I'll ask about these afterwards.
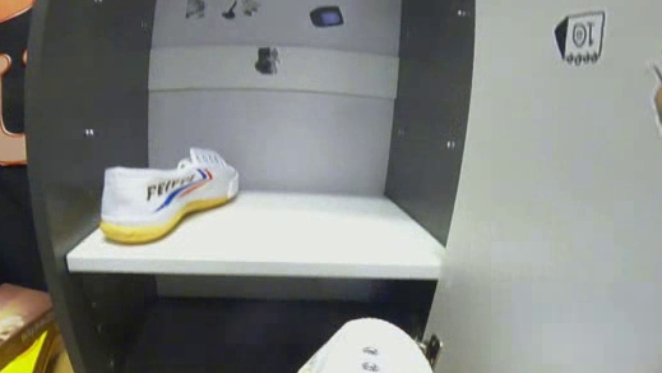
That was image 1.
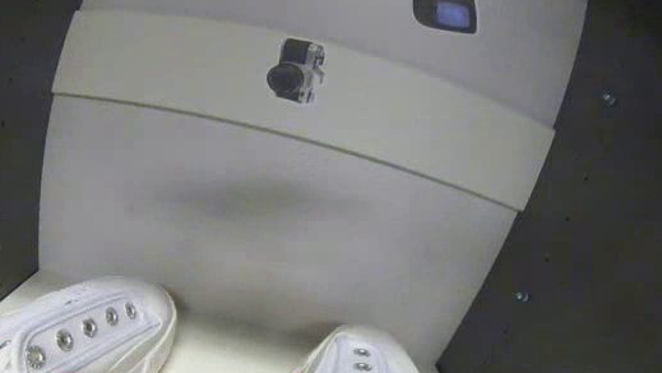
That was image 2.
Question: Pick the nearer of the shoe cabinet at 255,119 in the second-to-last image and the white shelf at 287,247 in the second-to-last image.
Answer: The white shelf

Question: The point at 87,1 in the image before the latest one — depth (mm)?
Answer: ~295 mm

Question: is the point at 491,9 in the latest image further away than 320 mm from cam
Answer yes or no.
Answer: No

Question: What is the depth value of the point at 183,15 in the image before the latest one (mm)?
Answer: ~512 mm

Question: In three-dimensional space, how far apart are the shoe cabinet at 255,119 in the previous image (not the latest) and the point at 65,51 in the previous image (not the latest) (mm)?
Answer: ~300 mm

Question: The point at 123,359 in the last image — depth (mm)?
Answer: ~163 mm

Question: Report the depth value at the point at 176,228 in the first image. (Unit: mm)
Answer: ~366 mm

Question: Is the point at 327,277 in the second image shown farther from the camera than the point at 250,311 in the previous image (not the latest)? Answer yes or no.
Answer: No

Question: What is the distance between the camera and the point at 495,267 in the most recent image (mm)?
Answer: ~273 mm

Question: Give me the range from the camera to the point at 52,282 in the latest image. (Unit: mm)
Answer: ~252 mm

